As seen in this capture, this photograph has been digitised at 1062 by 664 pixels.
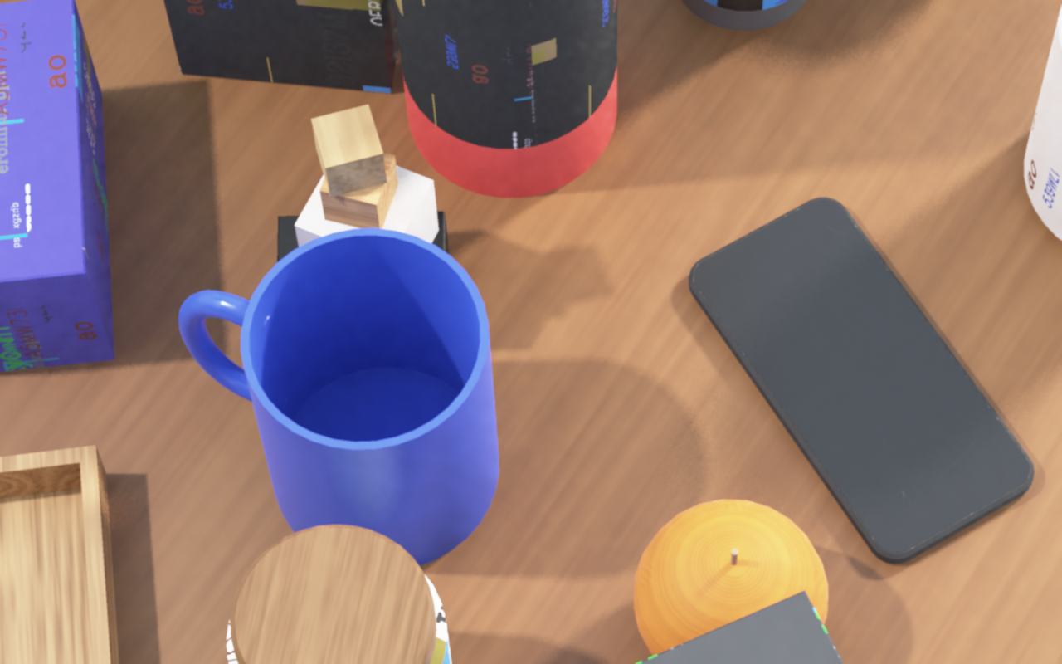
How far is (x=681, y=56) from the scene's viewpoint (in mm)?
1264

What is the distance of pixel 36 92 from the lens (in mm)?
1175

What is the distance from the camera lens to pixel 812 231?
1.215 m

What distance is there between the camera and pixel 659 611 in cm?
109.4

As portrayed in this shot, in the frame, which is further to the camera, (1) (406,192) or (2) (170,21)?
(2) (170,21)

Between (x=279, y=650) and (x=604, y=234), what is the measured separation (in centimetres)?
27.2

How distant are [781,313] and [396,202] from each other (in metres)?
0.166

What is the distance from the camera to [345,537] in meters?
1.051

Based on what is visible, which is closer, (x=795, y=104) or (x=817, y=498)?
(x=817, y=498)

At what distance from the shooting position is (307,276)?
1.112 metres

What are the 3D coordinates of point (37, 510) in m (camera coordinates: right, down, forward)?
(-0.193, 0.070, 1.173)

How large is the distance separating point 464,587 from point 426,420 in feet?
0.234

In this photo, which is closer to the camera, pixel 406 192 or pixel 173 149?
pixel 406 192

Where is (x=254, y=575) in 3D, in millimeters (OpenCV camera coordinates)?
(-97, 85, 1045)

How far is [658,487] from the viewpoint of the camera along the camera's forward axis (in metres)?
1.174

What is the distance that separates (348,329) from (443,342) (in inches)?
1.48

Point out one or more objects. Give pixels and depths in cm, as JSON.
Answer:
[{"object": "mug", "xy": [366, 377], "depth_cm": 119.5}, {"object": "phone", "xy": [860, 380], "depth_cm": 118.4}]

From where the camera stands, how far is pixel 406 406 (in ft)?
3.899
